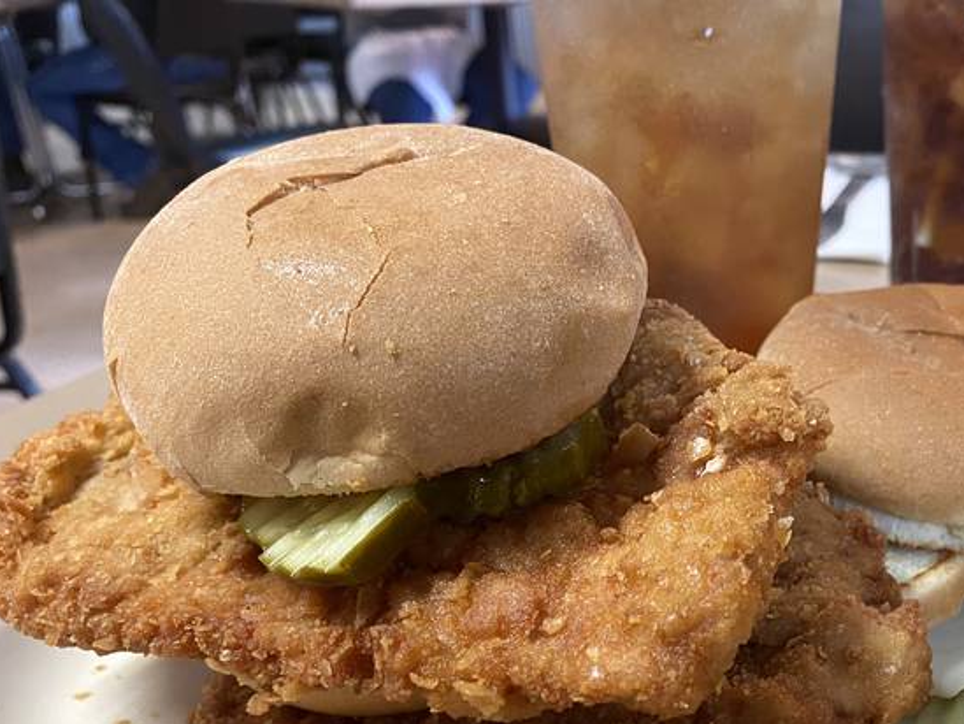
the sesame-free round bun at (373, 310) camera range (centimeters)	33.3
